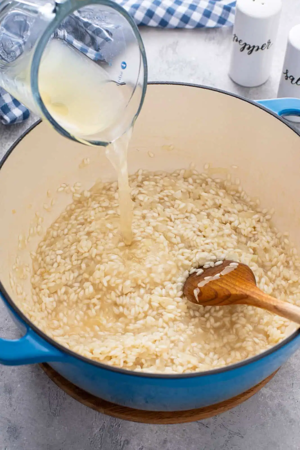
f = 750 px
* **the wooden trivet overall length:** 190 millimetres
